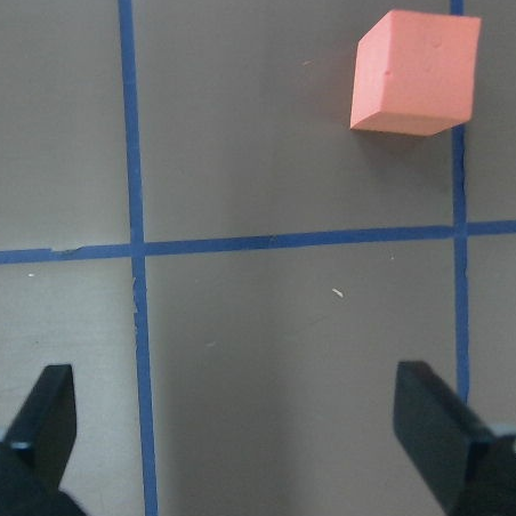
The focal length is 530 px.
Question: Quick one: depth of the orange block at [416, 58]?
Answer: 33 centimeters.

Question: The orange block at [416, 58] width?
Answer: 8 centimeters.

